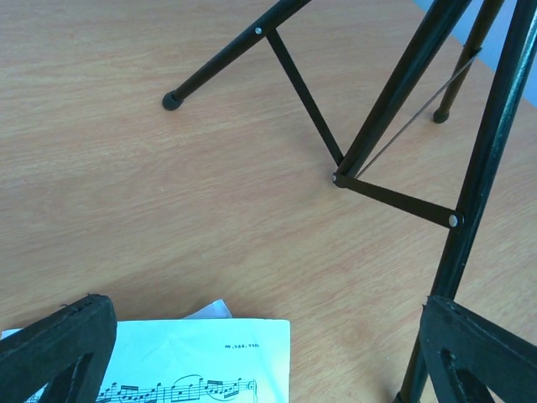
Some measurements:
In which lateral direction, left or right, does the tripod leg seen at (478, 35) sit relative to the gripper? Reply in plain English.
Hmm, right.

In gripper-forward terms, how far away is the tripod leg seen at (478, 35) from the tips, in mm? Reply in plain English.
251 millimeters more.

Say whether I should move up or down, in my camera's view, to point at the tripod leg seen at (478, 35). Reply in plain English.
Up in the wrist-cam view.

